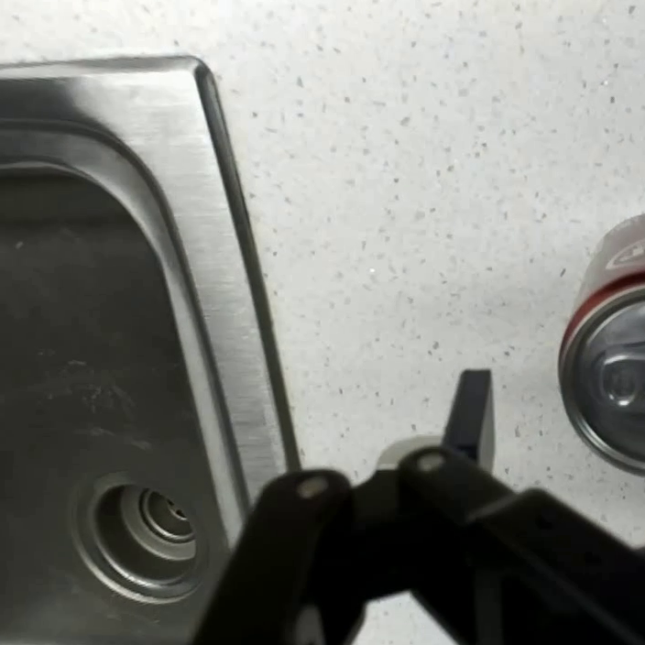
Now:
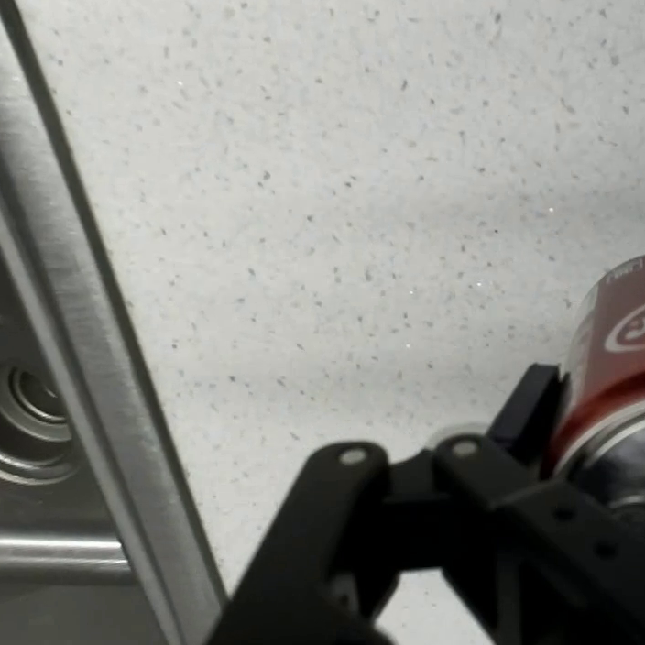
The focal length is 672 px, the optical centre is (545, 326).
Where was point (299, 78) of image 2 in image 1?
[474, 266]
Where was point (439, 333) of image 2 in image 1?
[579, 483]
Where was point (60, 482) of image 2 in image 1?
[179, 600]
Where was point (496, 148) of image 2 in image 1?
hidden
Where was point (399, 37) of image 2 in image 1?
[562, 234]
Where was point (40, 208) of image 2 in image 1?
[239, 370]
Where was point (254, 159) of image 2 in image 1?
[427, 331]
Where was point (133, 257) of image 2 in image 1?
[311, 412]
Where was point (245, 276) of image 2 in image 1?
[407, 429]
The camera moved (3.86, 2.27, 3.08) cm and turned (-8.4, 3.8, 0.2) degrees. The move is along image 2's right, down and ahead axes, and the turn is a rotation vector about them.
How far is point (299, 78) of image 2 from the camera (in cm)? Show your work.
In image 1: (474, 266)
Lens distortion: small
With the camera's turn undone = (474, 266) rotated by (8.4, -3.8, -0.2) degrees = (426, 164)
Parallax in x = 426 - 299 = 127 px
Pixels from centre = 426 - 545 = -119 px
Depth = (focal length * move right - pixels from centre * move ahead) / parallax = (672 * 3.86 - (-119) * 3.08) / 127 = (2593.92 - (-366.52)) / 127 = 2960.44 / 127 = 23.3 cm
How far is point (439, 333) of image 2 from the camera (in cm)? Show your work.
In image 1: (579, 483)
Lens distortion: small
With the camera's turn undone = (579, 483) rotated by (8.4, -3.8, -0.2) degrees = (534, 382)
Parallax in x = 534 - 439 = 95 px
Pixels from centre = 534 - 545 = -11 px
Depth = (focal length * move right - pixels from centre * move ahead) / parallax = (672 * 3.86 - (-11) * 3.08) / 95 = (2593.92 - (-33.88)) / 95 = 2627.8 / 95 = 27.7 cm
